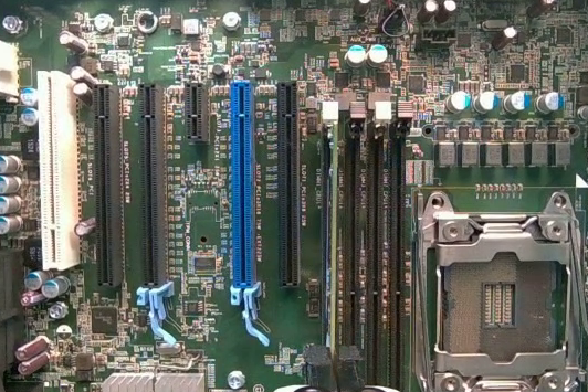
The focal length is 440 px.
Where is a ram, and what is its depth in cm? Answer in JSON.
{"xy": [326, 241], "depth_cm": 19.9}
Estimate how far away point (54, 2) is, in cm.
19.9
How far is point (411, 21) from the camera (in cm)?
19.7
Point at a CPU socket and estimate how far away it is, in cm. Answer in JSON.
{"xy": [501, 297], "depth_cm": 20.0}
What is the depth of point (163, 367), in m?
0.204
